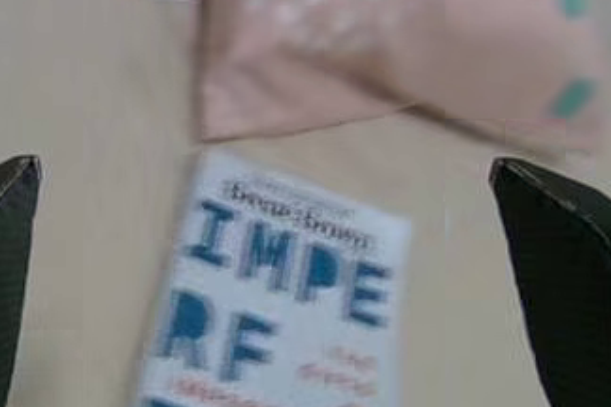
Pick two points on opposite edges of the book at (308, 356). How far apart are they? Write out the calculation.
Real span ≈ 15.2 cm
Endpoints: (157, 314), (398, 382)
Apparent span = √((398 − 157)² + (382 − 314)²) = 250 px
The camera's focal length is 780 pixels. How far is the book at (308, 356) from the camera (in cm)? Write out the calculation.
Depth = focal length × real span ÷ apparent span = 780 × 15.2 ÷ 250 = 47.4 cm
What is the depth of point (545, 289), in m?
0.100
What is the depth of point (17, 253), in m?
0.104
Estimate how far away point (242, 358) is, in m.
0.440
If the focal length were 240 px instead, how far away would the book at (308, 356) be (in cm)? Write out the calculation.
Depth = focal length × real span ÷ apparent span = 240 × 15.2 ÷ 250 = 14.6 cm
